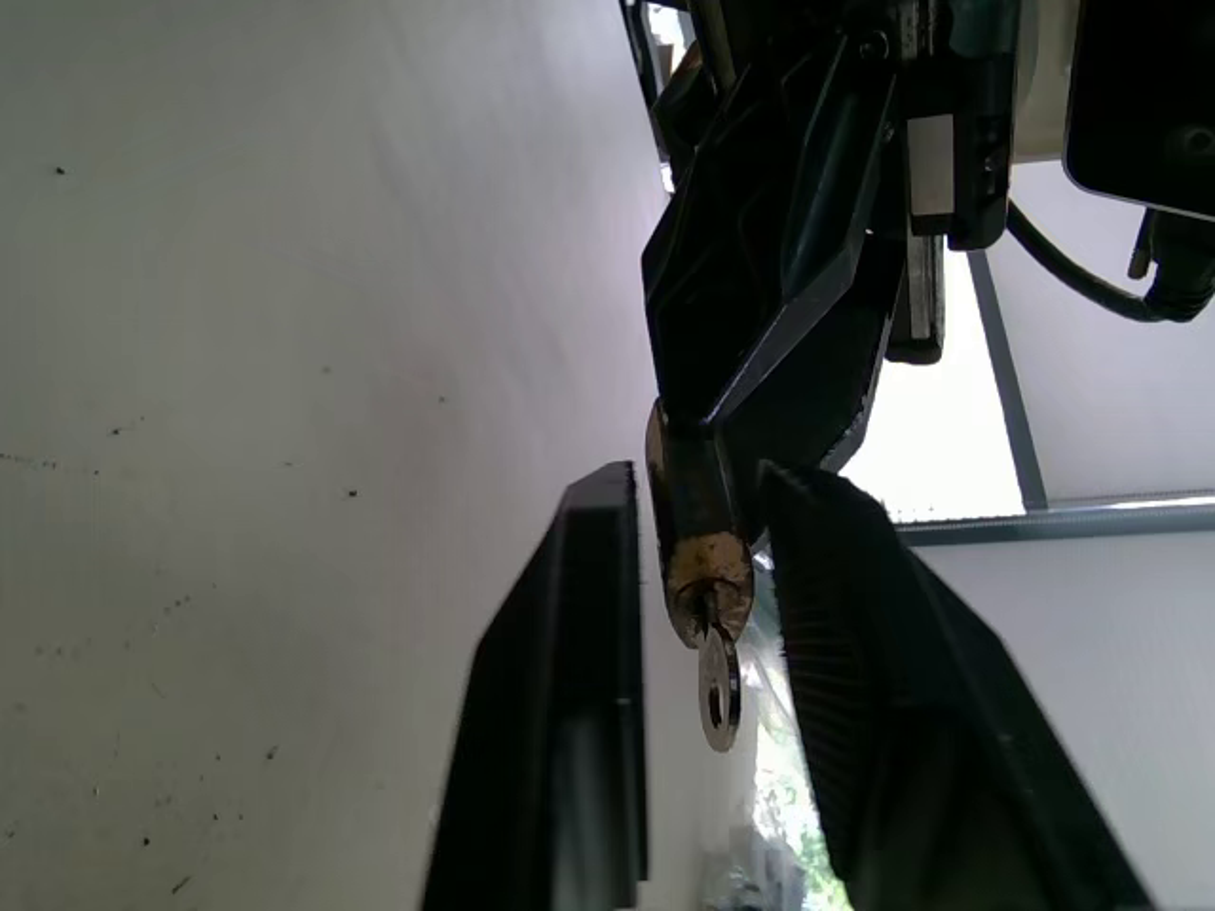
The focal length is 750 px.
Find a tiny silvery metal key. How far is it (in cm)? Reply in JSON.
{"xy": [720, 689], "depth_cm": 8.9}
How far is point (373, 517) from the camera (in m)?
0.203
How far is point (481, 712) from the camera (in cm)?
6.4
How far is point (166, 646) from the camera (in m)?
0.138
